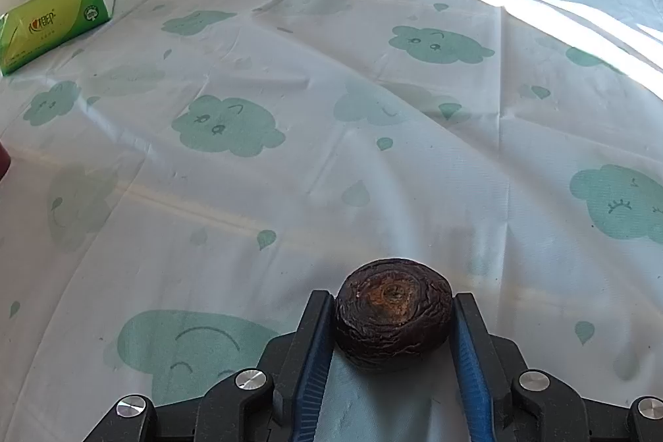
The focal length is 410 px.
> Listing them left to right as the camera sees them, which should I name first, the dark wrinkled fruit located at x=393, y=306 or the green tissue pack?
the green tissue pack
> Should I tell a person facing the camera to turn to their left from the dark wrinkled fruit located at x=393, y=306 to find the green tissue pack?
no
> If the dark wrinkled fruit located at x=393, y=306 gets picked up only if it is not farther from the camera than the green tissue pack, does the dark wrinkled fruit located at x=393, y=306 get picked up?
yes
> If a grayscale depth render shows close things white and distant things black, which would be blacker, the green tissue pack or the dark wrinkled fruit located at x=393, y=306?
the green tissue pack
